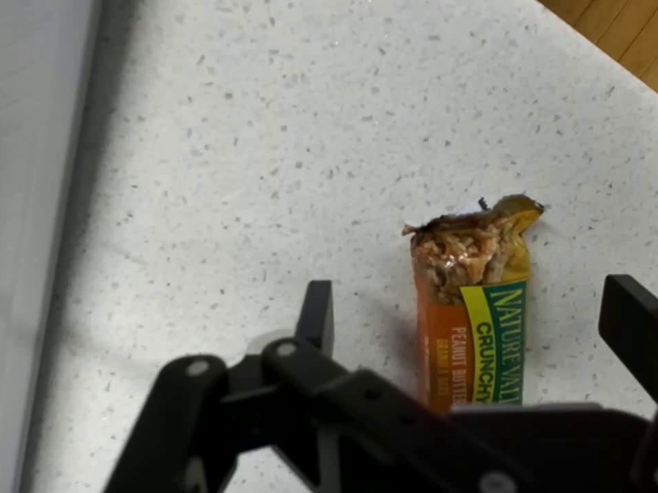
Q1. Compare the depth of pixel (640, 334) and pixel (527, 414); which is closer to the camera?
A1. pixel (527, 414)

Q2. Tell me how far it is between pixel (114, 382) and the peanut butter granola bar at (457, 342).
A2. 5.8 in

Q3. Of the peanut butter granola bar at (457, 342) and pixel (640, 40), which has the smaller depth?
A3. the peanut butter granola bar at (457, 342)

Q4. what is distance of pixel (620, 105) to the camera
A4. 6.9 in

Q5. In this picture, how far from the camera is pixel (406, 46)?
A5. 6.8 in

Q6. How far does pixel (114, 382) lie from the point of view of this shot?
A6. 8.9 in

